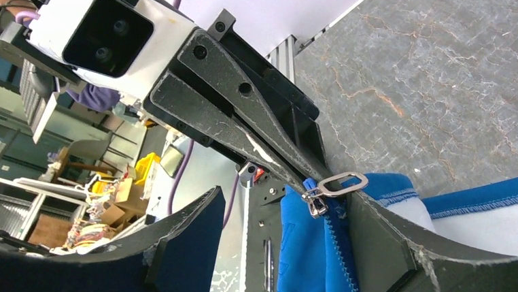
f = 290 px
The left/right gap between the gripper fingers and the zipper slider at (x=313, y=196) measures 0.014 m to the right.
